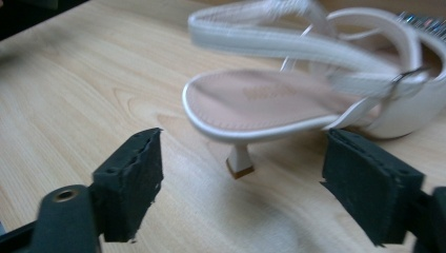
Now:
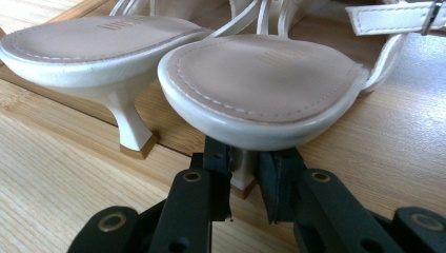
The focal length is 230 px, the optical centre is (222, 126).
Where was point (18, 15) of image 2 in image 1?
out of view
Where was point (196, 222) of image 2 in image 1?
on the gripper
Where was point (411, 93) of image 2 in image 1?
out of view
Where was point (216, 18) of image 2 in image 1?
out of view
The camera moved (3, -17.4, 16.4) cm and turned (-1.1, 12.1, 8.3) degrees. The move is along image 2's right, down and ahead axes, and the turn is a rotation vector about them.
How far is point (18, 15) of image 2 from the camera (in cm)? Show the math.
In image 1: out of view, so can't triangulate
Estimated depth ≈ 26.2 cm
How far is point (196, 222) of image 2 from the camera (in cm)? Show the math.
In image 1: it moves with the camera, so can't triangulate
Estimated depth ≈ 5.2 cm
